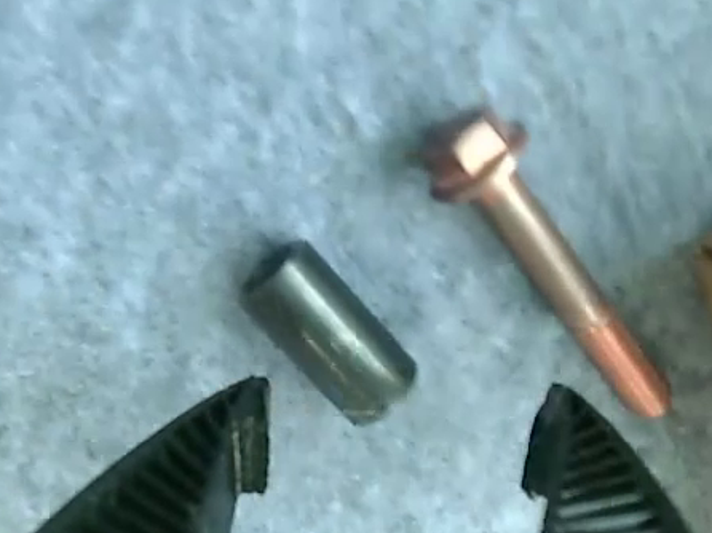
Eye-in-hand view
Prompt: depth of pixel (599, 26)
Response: 5.5 inches.

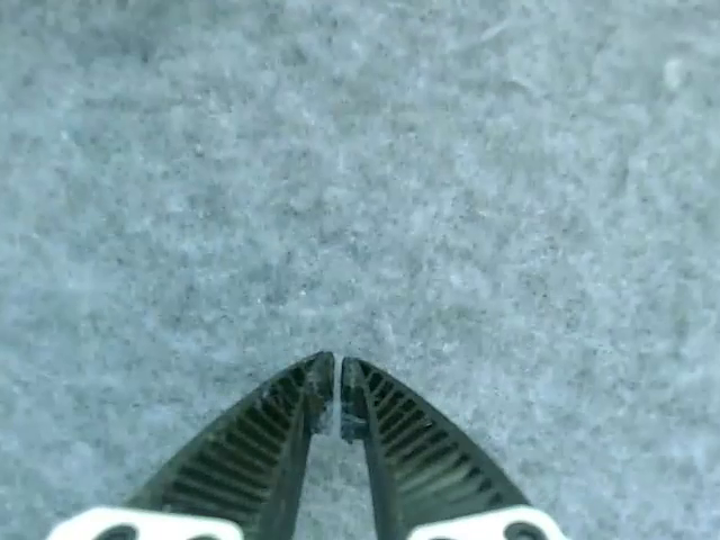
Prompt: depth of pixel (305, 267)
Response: 5.5 inches.

